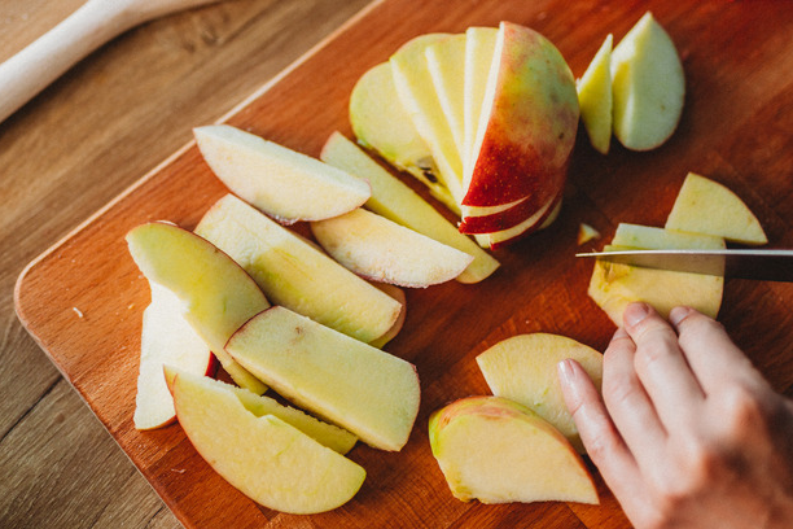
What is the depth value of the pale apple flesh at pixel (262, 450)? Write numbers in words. eleven inches
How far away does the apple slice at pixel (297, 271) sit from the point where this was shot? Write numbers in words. twelve inches
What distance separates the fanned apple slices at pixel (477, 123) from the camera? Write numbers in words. twelve inches
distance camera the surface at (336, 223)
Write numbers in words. twelve inches
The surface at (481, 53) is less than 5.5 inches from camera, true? no
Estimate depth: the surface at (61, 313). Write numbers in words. twelve inches
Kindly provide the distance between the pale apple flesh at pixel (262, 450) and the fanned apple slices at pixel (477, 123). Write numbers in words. five inches
